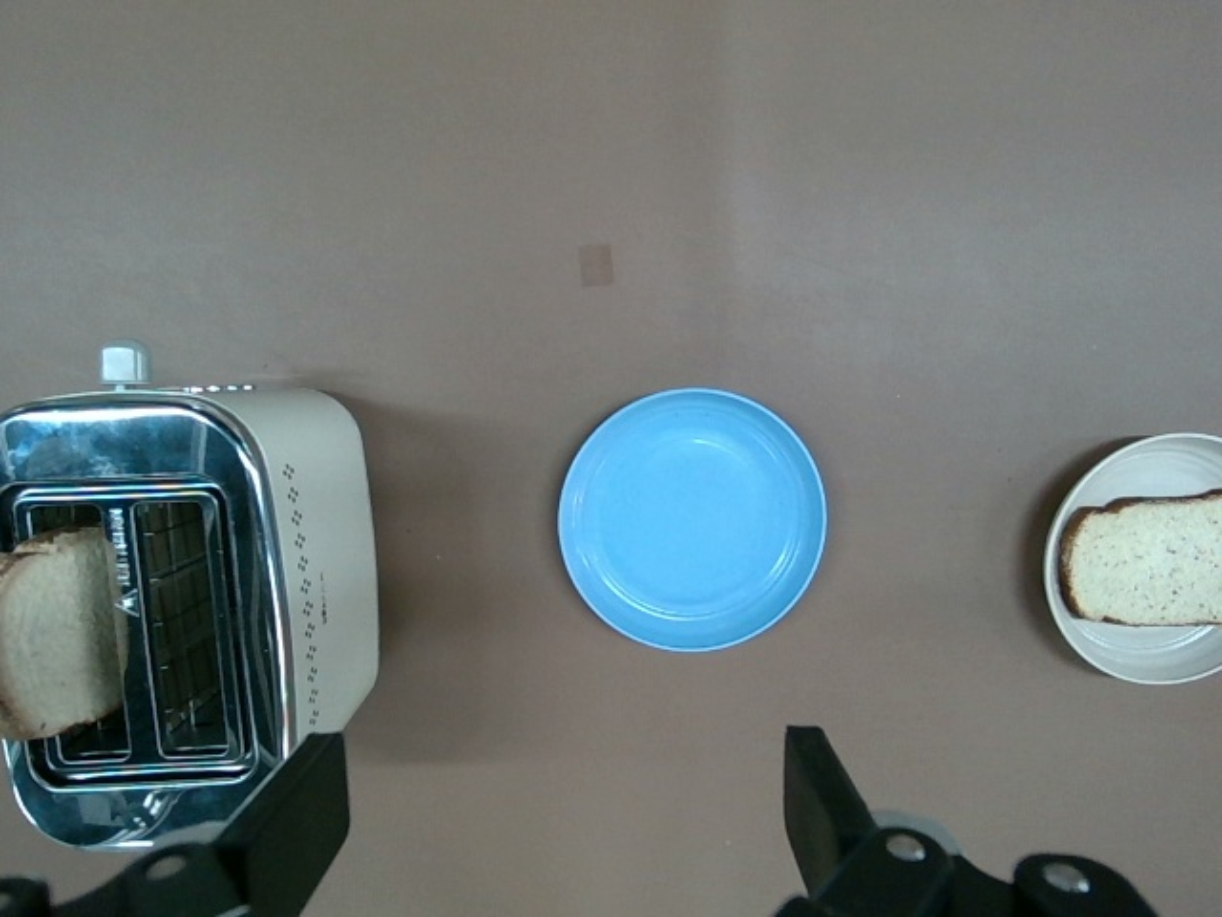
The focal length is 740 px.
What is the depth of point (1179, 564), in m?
0.56
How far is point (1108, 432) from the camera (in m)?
0.57
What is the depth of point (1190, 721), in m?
0.60
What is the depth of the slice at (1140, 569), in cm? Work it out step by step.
Physical span ≈ 9.9 cm
Edge pixels: (1140, 499), (1140, 625)
Apparent span = 625 − 499 = 126 px
Depth = focal length × physical span ÷ apparent span = 740 × 9.9 ÷ 126 = 58.1 cm
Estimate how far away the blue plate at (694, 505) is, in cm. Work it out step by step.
Physical span ≈ 19.7 cm
Edge pixels: (560, 520), (825, 520)
Apparent span = 825 − 560 = 265 px
Depth = focal length × physical span ÷ apparent span = 740 × 19.7 ÷ 265 = 55.0 cm
